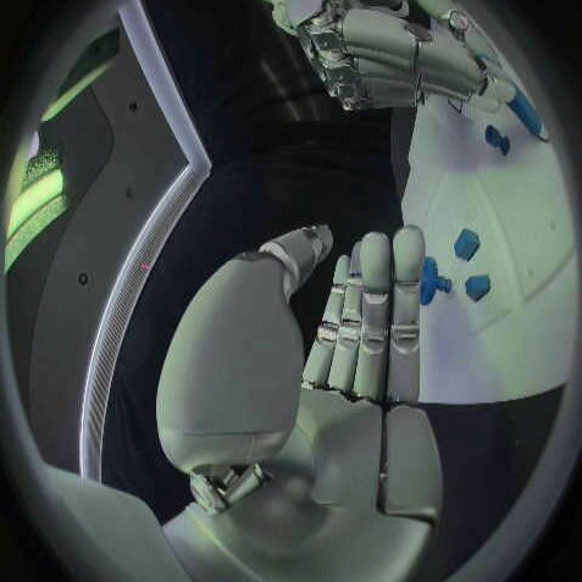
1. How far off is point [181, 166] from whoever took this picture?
114.5 centimetres
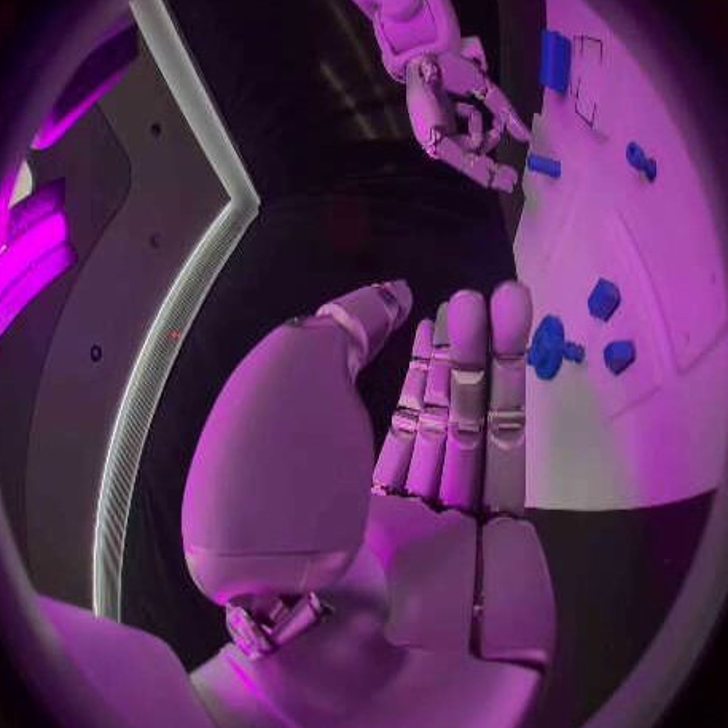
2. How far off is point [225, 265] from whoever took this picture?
117.4 centimetres
